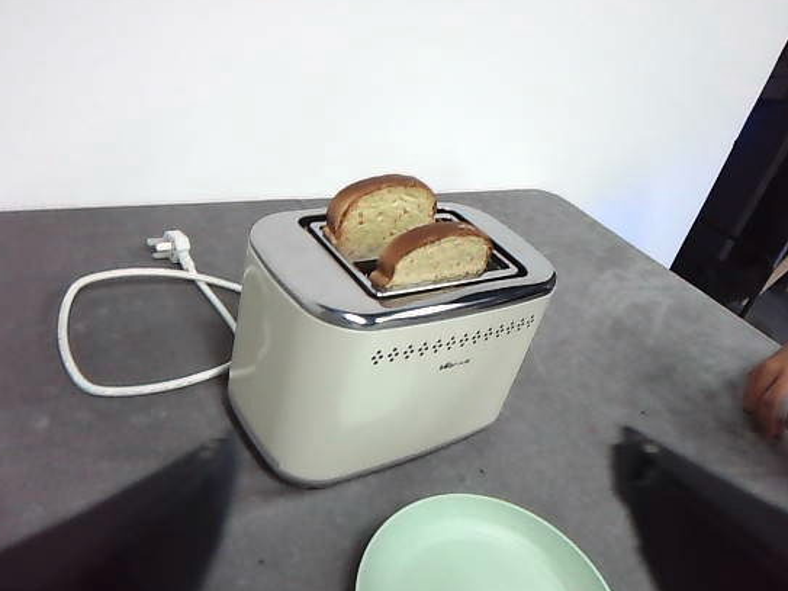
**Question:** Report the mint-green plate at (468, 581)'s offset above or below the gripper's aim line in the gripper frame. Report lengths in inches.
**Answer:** down: 11.3 inches

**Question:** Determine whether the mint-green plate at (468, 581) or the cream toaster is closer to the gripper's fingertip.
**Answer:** the cream toaster

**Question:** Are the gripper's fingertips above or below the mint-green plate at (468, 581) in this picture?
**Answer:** above

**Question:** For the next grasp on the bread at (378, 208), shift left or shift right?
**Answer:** left

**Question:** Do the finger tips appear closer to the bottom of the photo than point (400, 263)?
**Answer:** yes

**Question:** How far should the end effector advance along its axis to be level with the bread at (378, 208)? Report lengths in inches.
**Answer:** about 15.9 inches

